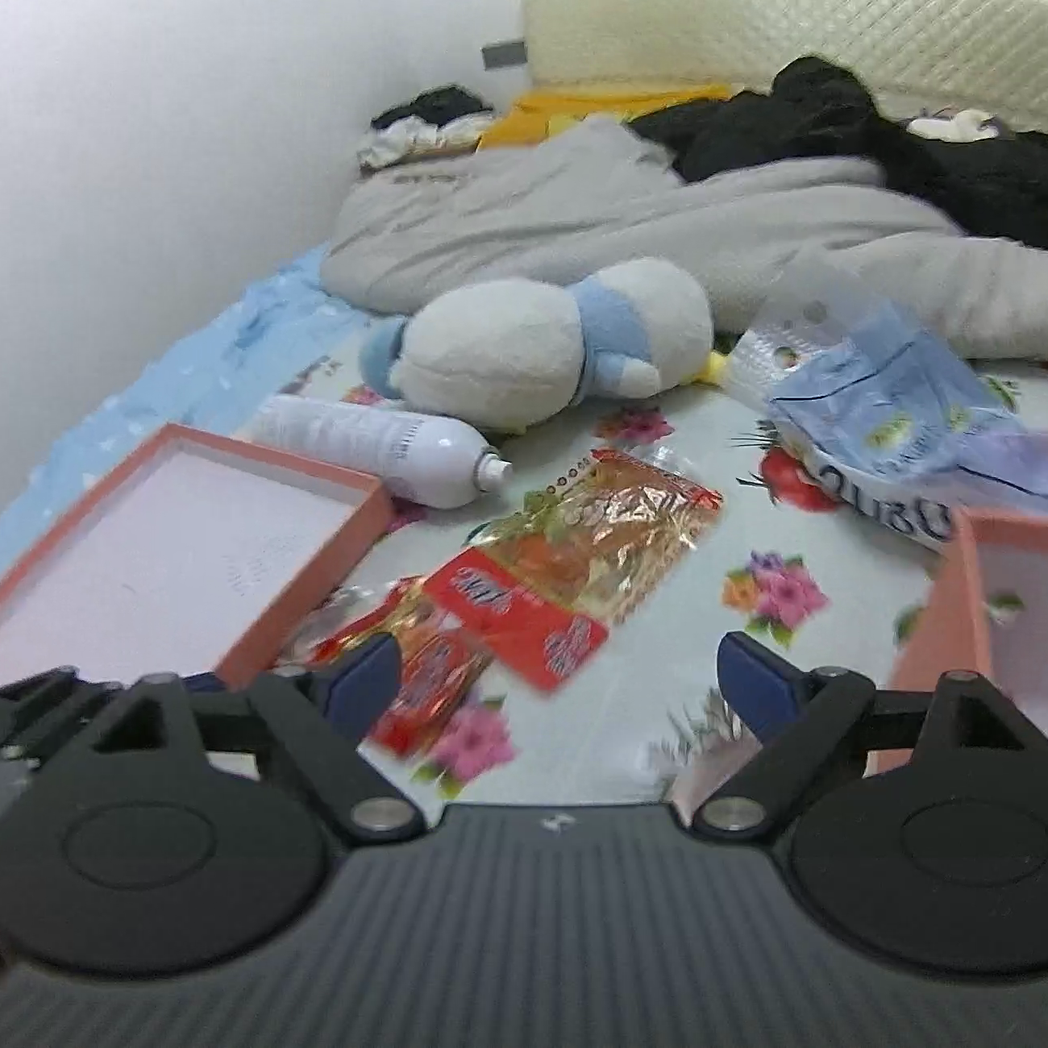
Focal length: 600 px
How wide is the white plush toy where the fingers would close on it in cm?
9.6
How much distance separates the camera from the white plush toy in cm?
36.6
